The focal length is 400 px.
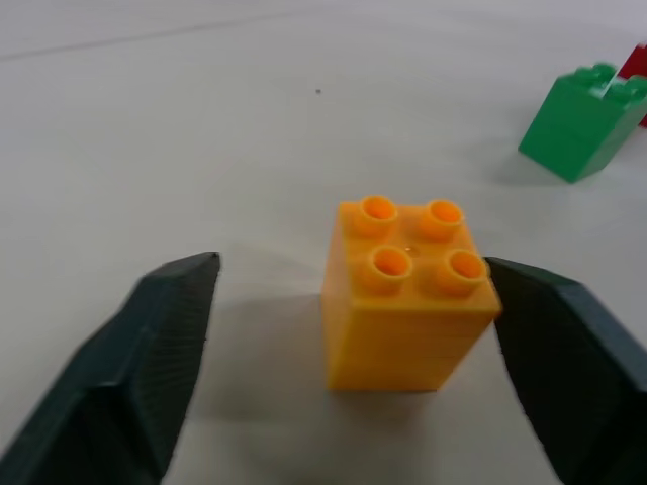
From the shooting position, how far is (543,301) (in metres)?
0.076

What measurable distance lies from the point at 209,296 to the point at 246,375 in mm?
21

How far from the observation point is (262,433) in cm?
8.7

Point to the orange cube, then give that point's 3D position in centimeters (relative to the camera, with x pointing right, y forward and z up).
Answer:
(409, 296), at (1.7, 7.7, -1.0)

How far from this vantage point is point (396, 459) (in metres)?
0.086

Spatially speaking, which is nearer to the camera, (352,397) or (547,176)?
(352,397)

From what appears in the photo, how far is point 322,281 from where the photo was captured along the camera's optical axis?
116mm

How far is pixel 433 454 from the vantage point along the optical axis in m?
0.087

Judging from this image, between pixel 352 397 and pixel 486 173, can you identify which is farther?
pixel 486 173

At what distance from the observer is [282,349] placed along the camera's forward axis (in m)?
0.101

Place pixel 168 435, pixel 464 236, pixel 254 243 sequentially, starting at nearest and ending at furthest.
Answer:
pixel 168 435 → pixel 464 236 → pixel 254 243

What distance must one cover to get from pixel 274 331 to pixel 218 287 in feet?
0.068

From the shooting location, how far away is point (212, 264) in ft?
0.309

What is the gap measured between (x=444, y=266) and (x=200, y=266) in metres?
0.050

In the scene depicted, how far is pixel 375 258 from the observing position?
3.09 inches

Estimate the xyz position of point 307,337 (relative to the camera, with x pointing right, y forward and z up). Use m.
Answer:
(-0.004, 0.105, -0.025)

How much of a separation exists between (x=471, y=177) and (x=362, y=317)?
0.112m

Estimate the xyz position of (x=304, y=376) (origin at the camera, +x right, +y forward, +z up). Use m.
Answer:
(-0.005, 0.098, -0.033)
